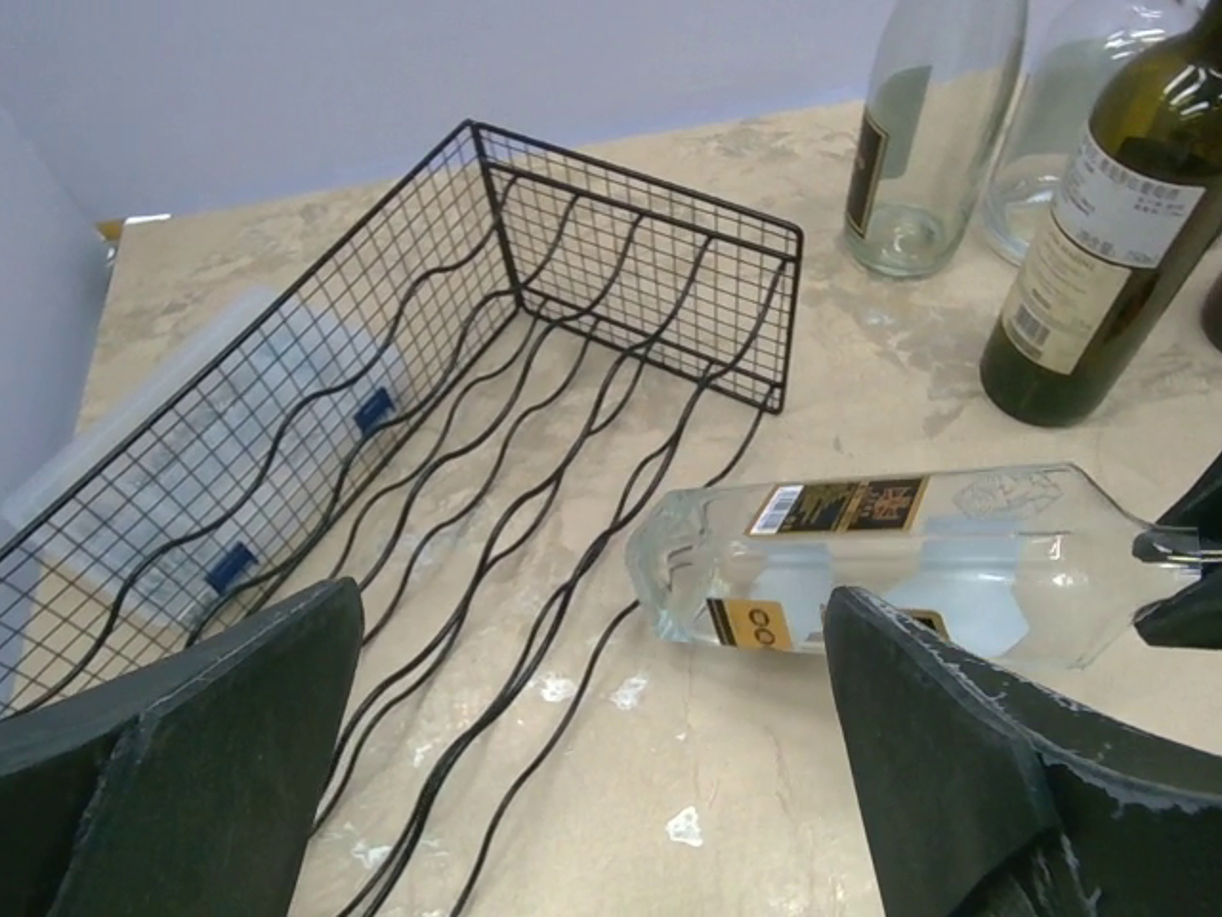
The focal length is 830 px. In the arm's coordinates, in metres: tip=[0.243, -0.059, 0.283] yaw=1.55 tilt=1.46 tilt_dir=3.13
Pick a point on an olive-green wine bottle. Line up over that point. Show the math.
Olive-green wine bottle: at (1186, 115)
Going straight down, the gripper lands at: (659, 870)
Error right in the picture ≈ 0.228 m
Error up in the picture ≈ 0.244 m
Picture right, in the arm's axes = (cos(yaw), sin(yaw)) = (cos(1.55), sin(1.55)) = (0.021, 1.000)
Picture up, in the arm's axes = (-sin(yaw), cos(yaw)) = (-1.000, 0.021)
Move = error right × picture right + error up × picture up = 0.228 × (0.021, 1.000) + 0.244 × (-1.000, 0.021) = (-0.239, 0.233) m
Target = tip + move = (0.243, -0.059) + (-0.239, 0.233) = (0.004, 0.174) m
Length of the move = √((-0.239)² + 0.233²) = 0.334 m
Lined up to begin with (within 0.02 m)? 0.334 ≥ 0.02, so no
